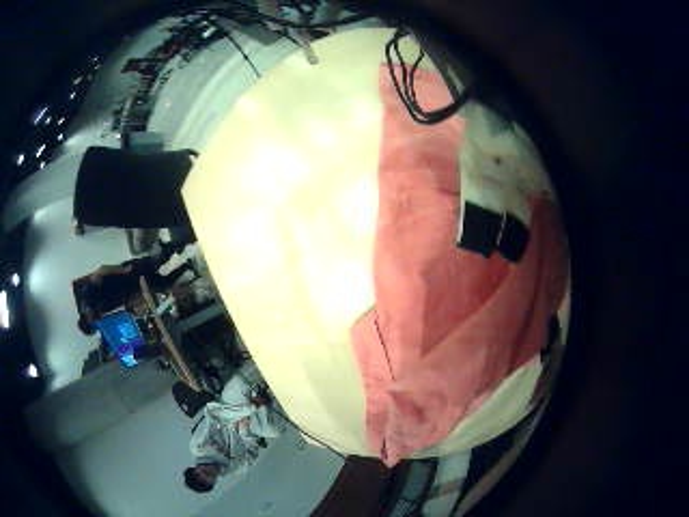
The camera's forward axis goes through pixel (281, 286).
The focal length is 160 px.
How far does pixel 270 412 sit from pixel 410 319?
3.734ft

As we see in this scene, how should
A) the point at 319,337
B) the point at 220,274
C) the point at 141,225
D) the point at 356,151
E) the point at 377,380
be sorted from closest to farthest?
1. the point at 356,151
2. the point at 377,380
3. the point at 319,337
4. the point at 220,274
5. the point at 141,225

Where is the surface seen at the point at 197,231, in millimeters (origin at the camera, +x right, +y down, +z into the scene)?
(-184, -120, 316)

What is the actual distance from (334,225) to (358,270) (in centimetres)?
5.3

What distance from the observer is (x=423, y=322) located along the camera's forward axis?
103 millimetres

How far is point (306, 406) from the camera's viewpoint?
0.289 m

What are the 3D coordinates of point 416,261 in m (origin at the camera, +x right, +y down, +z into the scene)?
(0.098, -0.018, 0.095)

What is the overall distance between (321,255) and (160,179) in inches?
26.87

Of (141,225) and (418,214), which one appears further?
(141,225)

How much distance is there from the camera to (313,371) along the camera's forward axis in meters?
0.243

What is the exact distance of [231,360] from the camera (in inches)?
74.19

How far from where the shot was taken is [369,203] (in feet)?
0.422

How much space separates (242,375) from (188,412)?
34.55 inches

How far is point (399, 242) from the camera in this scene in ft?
0.336

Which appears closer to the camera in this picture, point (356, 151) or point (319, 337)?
point (356, 151)

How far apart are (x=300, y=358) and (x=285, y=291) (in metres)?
0.118

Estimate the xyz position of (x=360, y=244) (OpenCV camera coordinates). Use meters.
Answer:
(0.078, -0.042, 0.147)

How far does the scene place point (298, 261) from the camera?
0.642ft

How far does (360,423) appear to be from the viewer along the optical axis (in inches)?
8.59

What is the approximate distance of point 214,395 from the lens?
54.74 inches

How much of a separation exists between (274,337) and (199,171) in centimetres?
35.2

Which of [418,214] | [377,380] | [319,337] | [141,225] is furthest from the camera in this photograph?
[141,225]

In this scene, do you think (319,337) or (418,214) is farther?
(319,337)
